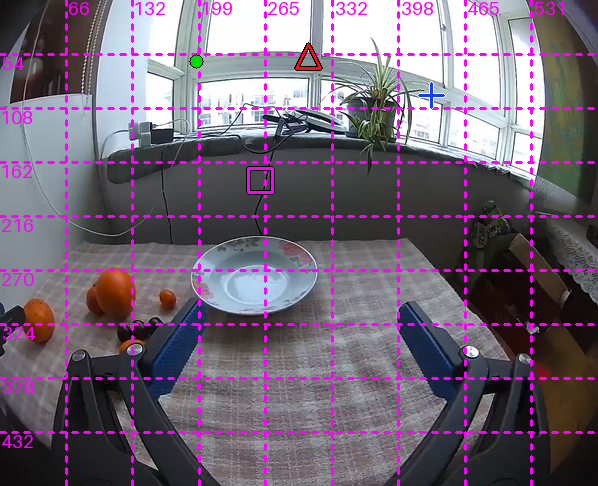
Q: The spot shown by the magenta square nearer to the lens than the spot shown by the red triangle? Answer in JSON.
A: {"value": true}
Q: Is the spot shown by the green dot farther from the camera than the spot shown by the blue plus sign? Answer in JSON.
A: {"value": false}
